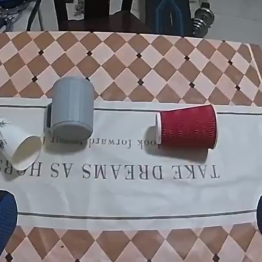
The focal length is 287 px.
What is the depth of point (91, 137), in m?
0.55
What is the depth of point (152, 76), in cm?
65.2
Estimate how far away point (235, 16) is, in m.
2.03
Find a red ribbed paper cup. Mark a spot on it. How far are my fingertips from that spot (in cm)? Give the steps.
Where the fingertips would meet: at (139, 187), depth ≈ 12.9 cm
Red ribbed paper cup: at (188, 128), depth ≈ 50.5 cm
Ahead = object depth − fingertip depth = 50.5 − 12.9 = 37.6 cm
Right of the fingertips ≈ 9.1 cm
Down from the fingertips ≈ -0.2 cm
Straight-line distance = √(ahead² + right² + down²) = √(37.6² + 9.1² + (-0.2)²) = 38.7 cm
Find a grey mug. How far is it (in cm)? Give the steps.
Position in the image: (71, 107)
Edge pixels: (69, 142), (74, 77)
Apparent size = √((74 − 69)² + (142 − 77)²) = 65 px
True size ≈ 12.2 cm
Distance = focal length × true size ÷ apparent size = 287 × 12.2 ÷ 65 = 53.9 cm
